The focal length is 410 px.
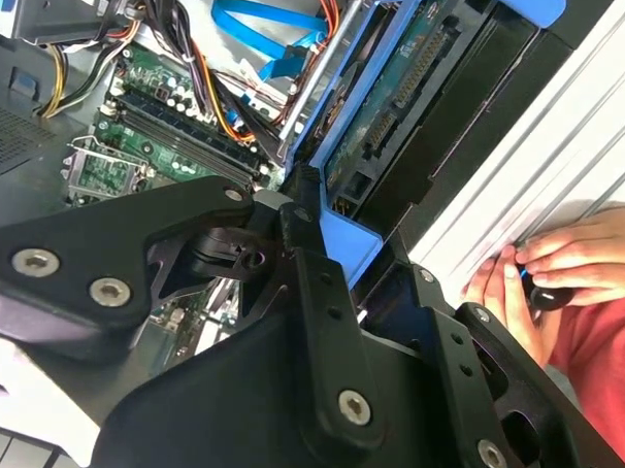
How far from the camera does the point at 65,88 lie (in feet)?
1.199

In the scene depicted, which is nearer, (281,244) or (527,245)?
(281,244)

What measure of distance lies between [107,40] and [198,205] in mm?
330

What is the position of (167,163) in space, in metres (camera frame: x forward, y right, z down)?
(0.398, -0.141, -0.069)

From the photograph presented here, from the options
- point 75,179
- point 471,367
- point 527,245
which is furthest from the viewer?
point 527,245

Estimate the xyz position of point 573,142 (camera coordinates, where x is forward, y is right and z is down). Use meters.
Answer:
(0.399, 0.258, -0.090)

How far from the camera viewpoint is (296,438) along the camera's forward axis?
62mm

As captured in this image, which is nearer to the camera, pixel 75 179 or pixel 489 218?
pixel 75 179

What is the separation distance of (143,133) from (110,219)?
1.087ft

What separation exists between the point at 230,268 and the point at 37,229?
46mm

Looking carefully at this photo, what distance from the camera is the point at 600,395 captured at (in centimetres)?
59.2

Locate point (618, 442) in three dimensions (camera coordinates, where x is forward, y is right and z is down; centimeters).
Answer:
(54.1, 40.7, 27.8)

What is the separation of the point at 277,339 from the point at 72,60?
0.391 meters

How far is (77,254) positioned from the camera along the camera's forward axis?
0.225 ft

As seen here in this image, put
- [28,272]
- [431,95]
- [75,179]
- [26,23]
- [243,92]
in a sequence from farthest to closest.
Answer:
[75,179] → [243,92] → [26,23] → [431,95] → [28,272]

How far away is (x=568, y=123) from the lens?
1.279ft

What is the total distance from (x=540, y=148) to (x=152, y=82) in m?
0.376

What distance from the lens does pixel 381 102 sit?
0.132 meters

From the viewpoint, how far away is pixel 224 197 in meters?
0.105

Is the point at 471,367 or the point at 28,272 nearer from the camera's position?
the point at 28,272

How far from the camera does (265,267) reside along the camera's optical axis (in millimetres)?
109

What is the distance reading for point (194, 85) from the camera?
0.309 metres

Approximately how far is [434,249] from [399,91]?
36.0 cm
